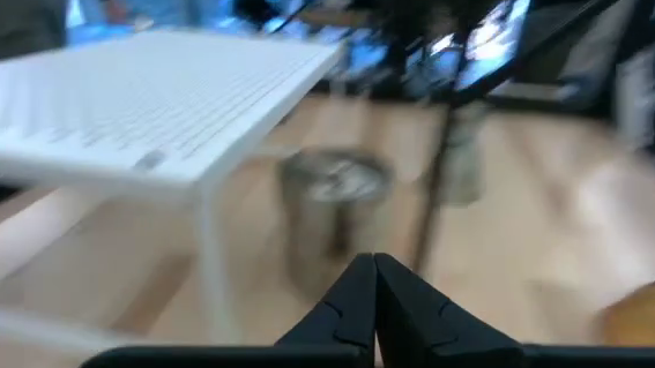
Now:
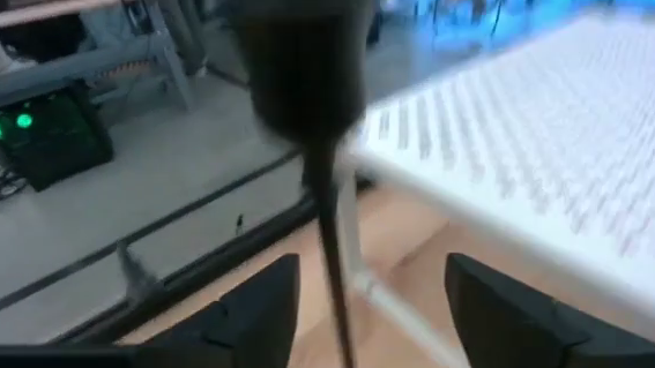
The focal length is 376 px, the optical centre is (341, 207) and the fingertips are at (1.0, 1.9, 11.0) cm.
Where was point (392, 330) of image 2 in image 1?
out of view
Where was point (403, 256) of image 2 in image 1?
[16, 269]
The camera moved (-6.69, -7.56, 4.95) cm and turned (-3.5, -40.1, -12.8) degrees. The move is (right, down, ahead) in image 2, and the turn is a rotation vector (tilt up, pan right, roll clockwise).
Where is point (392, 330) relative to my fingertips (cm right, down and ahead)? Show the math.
Match in image 1: out of view, so can't triangulate
Depth ~ 29.3 cm
Right of the camera = (x - centre x) * depth / focal length = (392 - 341) * 29.3 / 376 = 4.0 cm
Down from the camera = (y - centre y) * depth / focal length = (330 - 207) * 29.3 / 376 = 9.6 cm
From the fingertips = (right, down, depth) - fingertips = (4.0, 9.6, 29.3) - (1.0, 1.9, 11.0) = (3.0, 7.7, 18.3) cm
Would the fingertips close on that exact spot? no
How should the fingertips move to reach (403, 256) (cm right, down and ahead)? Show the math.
Match in image 1: (16, 269)
Lens distortion: small
Corrected for the turn = (16, 269) rotated by (3.5, 40.1, 12.8) degrees = (333, 203)
Parallax in x = 333 - 403 = -70 px
Pixels from centre = 333 - 341 = -8 px
Depth = (focal length * move right - pixels from centre * move ahead) / parallax = (376 * (-6.69) - (-8) * 4.95) / (-70) = (-2515.44 - (-39.6)) / (-70) = -2475.84 / (-70) = 35.4 cm
Right of the camera = (x - centre x) * depth / focal length = (403 - 341) * 35.4 / 376 = 5.8 cm
Down from the camera = (y - centre y) * depth / focal length = (256 - 207) * 35.4 / 376 = 4.6 cm
From the fingertips = (right, down, depth) - fingertips = (5.8, 4.6, 35.4) - (1.0, 1.9, 11.0) = (4.8, 2.7, 24.4) cm
Would the fingertips close on that exact spot? no
